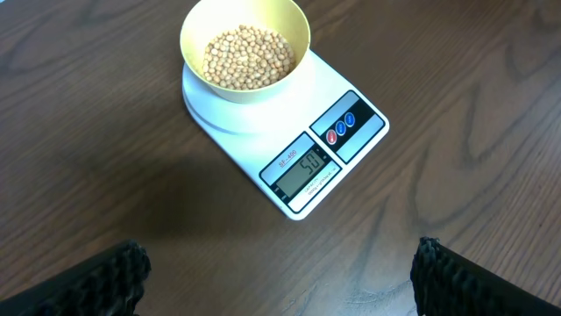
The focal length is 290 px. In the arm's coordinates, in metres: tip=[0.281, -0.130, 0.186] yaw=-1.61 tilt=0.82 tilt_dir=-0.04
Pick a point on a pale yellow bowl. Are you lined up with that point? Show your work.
Pale yellow bowl: at (216, 16)
Spot straight below the gripper: (279, 264)
Offset right in the picture ≈ -0.067 m
Offset up in the picture ≈ 0.236 m
Picture right, in the arm's axes = (cos(yaw), sin(yaw)) = (cos(-1.61), sin(-1.61)) = (-0.039, -0.999)
Picture up, in the arm's axes = (-sin(yaw), cos(yaw)) = (0.999, -0.039)
Move = offset right × picture right + offset up × picture up = -0.067 × (-0.039, -0.999) + 0.236 × (0.999, -0.039) = (0.238, 0.058) m
Goal = tip + move = (0.281, -0.130) + (0.238, 0.058) = (0.519, -0.072) m
Length of the move = √(0.238² + 0.058²) = 0.245 m
Lined up (within 0.02 m)? 0.245 ≥ 0.02, so no
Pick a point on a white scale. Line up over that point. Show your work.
White scale: at (296, 139)
Spot straight below the gripper: (279, 264)
Offset right in the picture ≈ 0.015 m
Offset up in the picture ≈ 0.121 m
Picture right, in the arm's axes = (cos(yaw), sin(yaw)) = (cos(-1.61), sin(-1.61)) = (-0.039, -0.999)
Picture up, in the arm's axes = (-sin(yaw), cos(yaw)) = (0.999, -0.039)
Move = offset right × picture right + offset up × picture up = 0.015 × (-0.039, -0.999) + 0.121 × (0.999, -0.039) = (0.120, -0.020) m
Goal = tip + move = (0.281, -0.130) + (0.120, -0.020) = (0.401, -0.150) m
Length of the move = √(0.120² + (-0.020)²) = 0.122 m
Lined up before the move (within 0.02 m)? 0.122 ≥ 0.02, so no
